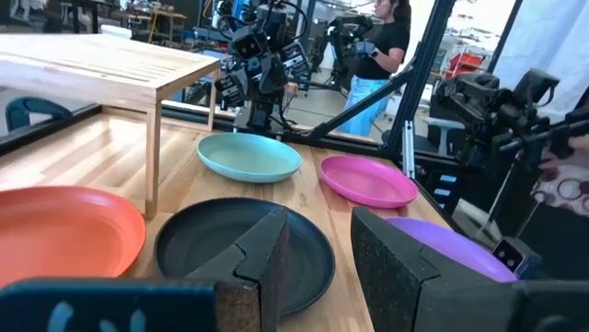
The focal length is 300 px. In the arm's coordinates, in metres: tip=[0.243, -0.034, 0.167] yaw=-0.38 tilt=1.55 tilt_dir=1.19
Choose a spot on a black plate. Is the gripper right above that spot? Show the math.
Black plate: at (205, 227)
Spot straight below the gripper: below the picture
Error right in the picture ≈ -0.094 m
Error up in the picture ≈ 0.227 m
Picture right, in the arm's axes = (cos(yaw), sin(yaw)) = (cos(-0.38), sin(-0.38)) = (0.929, -0.371)
Picture up, in the arm's axes = (-sin(yaw), cos(yaw)) = (0.371, 0.929)
Move = error right × picture right + error up × picture up = -0.094 × (0.929, -0.371) + 0.227 × (0.371, 0.929) = (-0.003, 0.246) m
New position = tip + move = (0.243, -0.034) + (-0.003, 0.246) = (0.240, 0.212) m
Length of the move = √((-0.003)² + 0.246²) = 0.246 m
Lined up (within 0.02 m)? 0.246 ≥ 0.02, so no
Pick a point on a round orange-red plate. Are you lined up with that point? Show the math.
Round orange-red plate: at (72, 229)
Spot straight below the gripper: below the picture
Error right in the picture ≈ -0.228 m
Error up in the picture ≈ 0.182 m
Picture right, in the arm's axes = (cos(yaw), sin(yaw)) = (cos(-0.38), sin(-0.38)) = (0.929, -0.371)
Picture up, in the arm's axes = (-sin(yaw), cos(yaw)) = (0.371, 0.929)
Move = error right × picture right + error up × picture up = -0.228 × (0.929, -0.371) + 0.182 × (0.371, 0.929) = (-0.144, 0.254) m
New position = tip + move = (0.243, -0.034) + (-0.144, 0.254) = (0.099, 0.220) m
Length of the move = √((-0.144)² + 0.254²) = 0.292 m
Lined up (within 0.02 m)? 0.292 ≥ 0.02, so no
